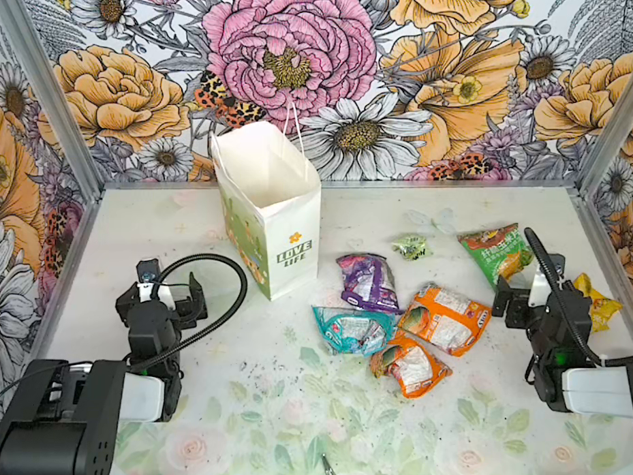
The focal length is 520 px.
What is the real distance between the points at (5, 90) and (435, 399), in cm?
94.2
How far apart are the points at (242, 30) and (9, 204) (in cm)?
53.5
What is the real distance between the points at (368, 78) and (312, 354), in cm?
56.2
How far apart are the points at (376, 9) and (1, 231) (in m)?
0.784
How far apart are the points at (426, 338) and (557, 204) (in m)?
0.519
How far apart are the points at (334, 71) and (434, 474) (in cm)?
75.9
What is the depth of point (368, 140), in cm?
118.1
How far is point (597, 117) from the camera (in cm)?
114.3
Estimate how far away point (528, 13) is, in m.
0.954
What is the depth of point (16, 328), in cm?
96.5
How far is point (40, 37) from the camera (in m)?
0.984
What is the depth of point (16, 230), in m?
0.959
